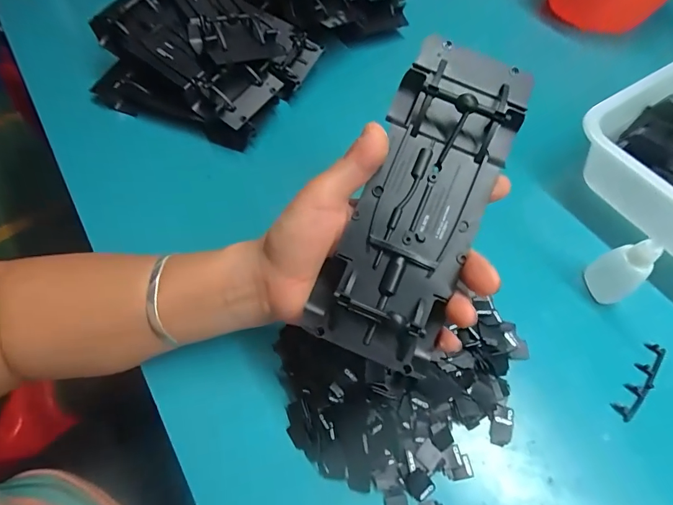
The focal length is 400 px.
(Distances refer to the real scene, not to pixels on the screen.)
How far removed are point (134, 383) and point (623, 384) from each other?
0.571 m

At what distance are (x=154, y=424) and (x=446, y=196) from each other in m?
0.521

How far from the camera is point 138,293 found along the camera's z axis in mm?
252

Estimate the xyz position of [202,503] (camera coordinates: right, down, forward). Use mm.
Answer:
(-85, 158, 250)

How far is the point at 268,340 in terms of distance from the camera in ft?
1.008

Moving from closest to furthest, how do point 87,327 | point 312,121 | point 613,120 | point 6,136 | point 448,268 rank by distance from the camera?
point 448,268
point 87,327
point 613,120
point 312,121
point 6,136

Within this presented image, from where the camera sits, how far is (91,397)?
547 millimetres

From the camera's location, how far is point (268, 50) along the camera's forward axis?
0.394m

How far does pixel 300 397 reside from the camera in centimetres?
26.9

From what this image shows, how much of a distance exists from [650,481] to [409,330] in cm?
20.5

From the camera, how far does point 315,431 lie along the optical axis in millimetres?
261

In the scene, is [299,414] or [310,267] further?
[299,414]

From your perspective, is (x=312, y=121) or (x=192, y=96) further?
(x=312, y=121)

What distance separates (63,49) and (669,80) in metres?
0.777

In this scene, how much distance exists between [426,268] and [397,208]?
0.038 metres

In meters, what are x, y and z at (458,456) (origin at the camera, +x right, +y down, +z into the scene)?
(0.080, 0.135, 0.262)

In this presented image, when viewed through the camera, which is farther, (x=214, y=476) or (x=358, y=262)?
(x=214, y=476)

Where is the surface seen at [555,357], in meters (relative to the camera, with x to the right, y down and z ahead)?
(0.167, 0.079, 0.301)

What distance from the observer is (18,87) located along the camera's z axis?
121.9 cm

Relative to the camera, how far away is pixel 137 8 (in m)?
0.391

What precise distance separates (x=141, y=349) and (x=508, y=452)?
10.16 inches

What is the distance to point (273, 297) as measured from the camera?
24.0cm

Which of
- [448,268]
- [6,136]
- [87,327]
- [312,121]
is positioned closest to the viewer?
[448,268]
